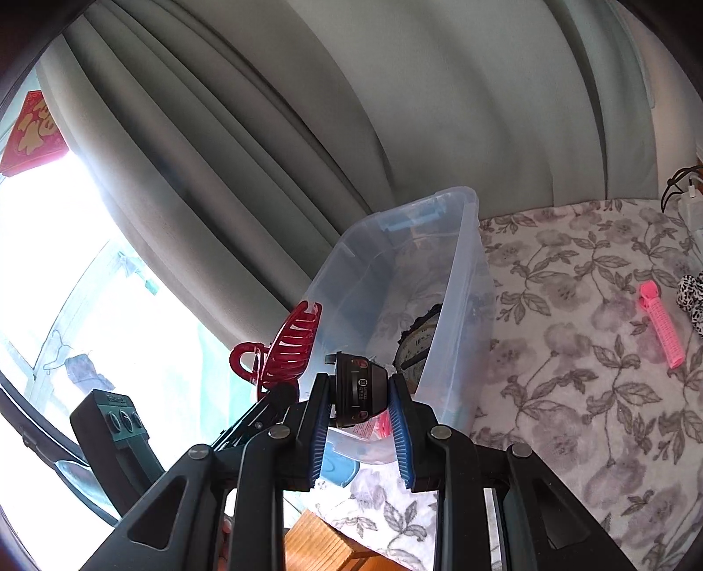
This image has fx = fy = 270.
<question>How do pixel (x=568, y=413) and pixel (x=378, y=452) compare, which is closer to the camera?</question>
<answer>pixel (x=378, y=452)</answer>
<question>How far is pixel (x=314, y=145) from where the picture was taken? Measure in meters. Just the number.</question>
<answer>0.431</answer>
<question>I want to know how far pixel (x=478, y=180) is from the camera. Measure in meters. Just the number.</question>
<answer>0.390</answer>
